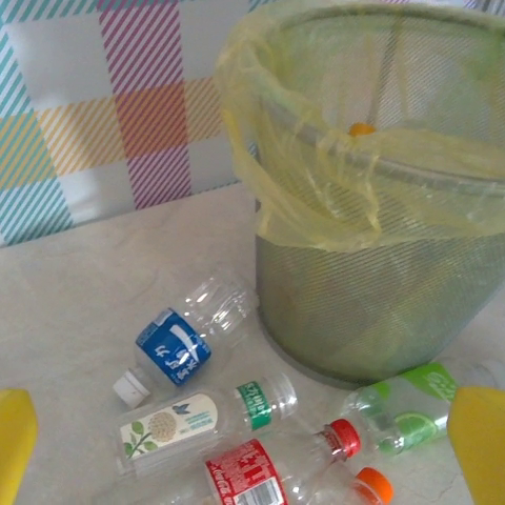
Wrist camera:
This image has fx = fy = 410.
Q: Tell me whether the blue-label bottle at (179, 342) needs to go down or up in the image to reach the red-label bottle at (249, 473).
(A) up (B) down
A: B
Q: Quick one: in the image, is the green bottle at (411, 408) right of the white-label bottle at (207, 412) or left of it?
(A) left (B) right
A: B
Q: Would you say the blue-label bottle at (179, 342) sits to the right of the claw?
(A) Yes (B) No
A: B
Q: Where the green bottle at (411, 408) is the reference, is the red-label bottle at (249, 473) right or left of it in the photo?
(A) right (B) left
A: B
